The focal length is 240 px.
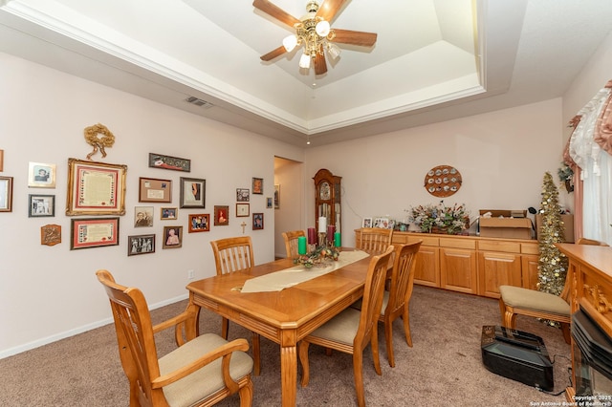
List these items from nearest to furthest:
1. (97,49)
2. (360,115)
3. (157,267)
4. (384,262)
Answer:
(384,262)
(97,49)
(157,267)
(360,115)

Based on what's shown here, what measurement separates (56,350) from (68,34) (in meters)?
2.78

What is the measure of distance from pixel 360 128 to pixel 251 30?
2433 millimetres

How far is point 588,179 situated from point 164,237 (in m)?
4.73

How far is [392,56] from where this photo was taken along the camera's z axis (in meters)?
3.20

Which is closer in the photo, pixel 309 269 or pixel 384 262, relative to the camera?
pixel 384 262

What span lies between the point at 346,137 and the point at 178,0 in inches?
134

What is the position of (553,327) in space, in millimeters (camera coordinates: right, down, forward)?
(2532, 1268, 2498)

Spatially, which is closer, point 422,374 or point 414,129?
point 422,374

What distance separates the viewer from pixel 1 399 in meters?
1.64

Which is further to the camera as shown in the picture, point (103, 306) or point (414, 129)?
point (414, 129)

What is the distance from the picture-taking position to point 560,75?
8.82 ft

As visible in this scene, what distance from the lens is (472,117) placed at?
386cm

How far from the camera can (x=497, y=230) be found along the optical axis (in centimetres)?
333

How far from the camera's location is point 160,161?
128 inches

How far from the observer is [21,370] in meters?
1.96

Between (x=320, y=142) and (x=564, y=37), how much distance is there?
3817 millimetres

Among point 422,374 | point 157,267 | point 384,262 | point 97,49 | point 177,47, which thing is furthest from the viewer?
point 157,267

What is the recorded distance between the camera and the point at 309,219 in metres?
5.76

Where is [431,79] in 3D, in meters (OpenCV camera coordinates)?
(1.71, -1.68, 3.31)

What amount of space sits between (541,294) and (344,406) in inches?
82.3

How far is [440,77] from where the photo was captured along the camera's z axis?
3.24 meters

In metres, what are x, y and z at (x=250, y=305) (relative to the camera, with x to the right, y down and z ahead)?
(-0.31, 0.56, 1.35)
